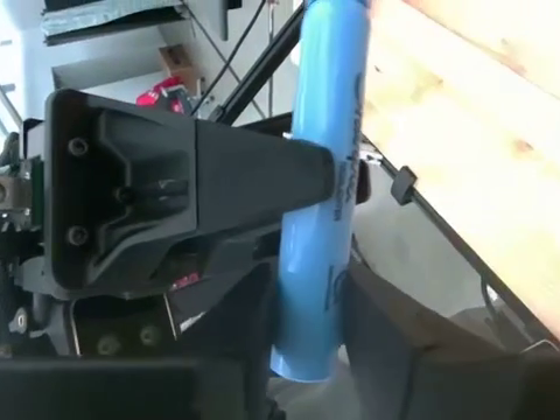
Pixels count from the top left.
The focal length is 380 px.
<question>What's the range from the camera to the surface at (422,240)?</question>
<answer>187.3 centimeters</answer>
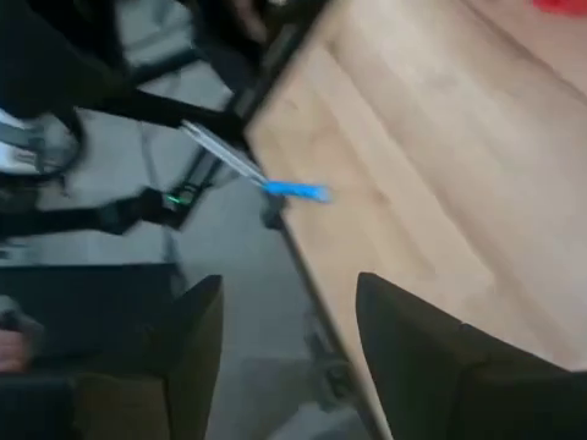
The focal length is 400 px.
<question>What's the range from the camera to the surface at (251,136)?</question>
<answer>66.4 centimeters</answer>
